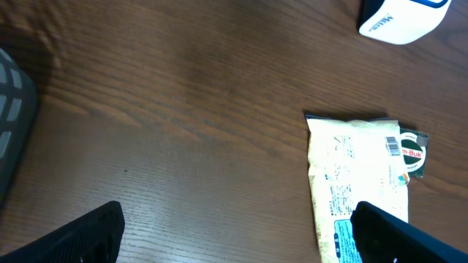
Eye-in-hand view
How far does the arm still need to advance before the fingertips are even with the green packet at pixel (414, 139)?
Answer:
221 millimetres from the fingertips.
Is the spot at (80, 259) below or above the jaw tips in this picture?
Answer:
In the picture, the spot at (80, 259) is below the jaw tips.
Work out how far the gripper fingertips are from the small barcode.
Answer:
About 284 millimetres.
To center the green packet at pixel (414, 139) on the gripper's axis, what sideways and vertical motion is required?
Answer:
Shift 251 millimetres to the right and 83 millimetres down.
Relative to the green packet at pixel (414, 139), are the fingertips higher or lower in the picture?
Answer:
In the picture, the fingertips appear lower than the green packet at pixel (414, 139).
